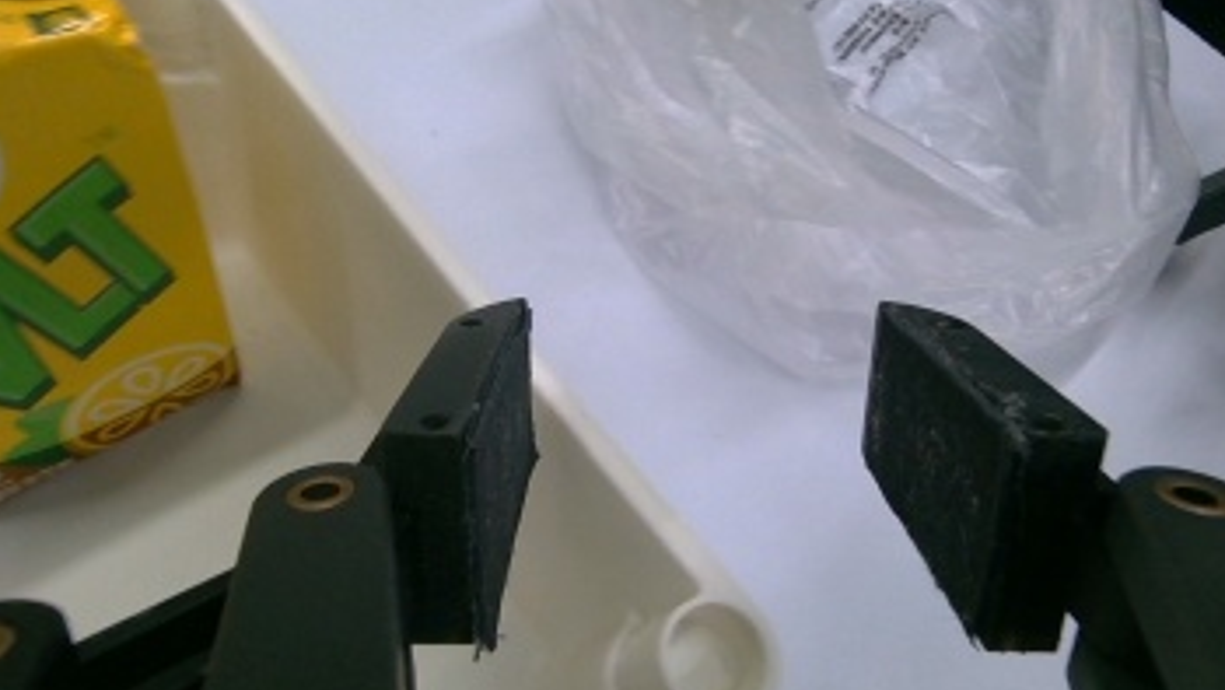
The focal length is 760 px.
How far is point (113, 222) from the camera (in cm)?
12.9
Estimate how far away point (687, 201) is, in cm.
24.2
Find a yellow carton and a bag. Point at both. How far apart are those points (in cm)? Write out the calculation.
Yellow carton: pixel (57, 330), depth: about 13.8 cm
Bag: pixel (869, 113), depth: about 32.5 cm
Difference in the image plane: about 23.1 cm
Depth difference = 32.5 - 13.8 = 18.7 cm
Total distance = sqrt(difference in the image plane^2 + depth difference^2) = sqrt(23.1^2 + 18.7^2) = 29.7 cm
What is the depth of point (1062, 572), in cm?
7.4
